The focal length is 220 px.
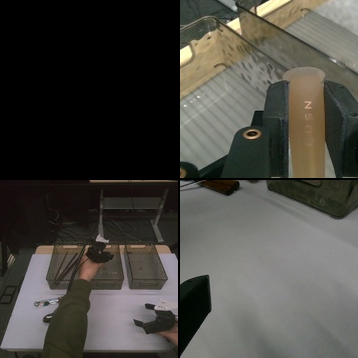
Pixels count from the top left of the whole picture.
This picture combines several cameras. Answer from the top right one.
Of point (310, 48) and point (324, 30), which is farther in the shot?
point (324, 30)

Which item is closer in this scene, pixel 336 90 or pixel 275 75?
pixel 336 90

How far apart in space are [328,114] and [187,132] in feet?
0.65

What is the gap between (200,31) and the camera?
0.25m

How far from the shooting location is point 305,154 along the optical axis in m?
0.08

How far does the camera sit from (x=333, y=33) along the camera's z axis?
0.34 m

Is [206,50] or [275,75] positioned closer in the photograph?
[275,75]

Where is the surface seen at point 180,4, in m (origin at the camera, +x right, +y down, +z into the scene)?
(-0.607, -0.584, 1.540)

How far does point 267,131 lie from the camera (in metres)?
0.07

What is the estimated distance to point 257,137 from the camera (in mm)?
69

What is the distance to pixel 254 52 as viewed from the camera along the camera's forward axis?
0.23 metres

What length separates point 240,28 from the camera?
0.30 m

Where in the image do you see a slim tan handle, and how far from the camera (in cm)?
(308,116), 8.3 cm

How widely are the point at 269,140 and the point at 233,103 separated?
199 millimetres

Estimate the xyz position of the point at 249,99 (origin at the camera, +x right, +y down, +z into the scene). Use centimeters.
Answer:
(-2.3, 1.2, 26.9)

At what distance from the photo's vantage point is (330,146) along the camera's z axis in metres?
0.08

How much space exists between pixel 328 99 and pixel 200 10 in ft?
5.21

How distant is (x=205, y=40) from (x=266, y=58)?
0.09 m
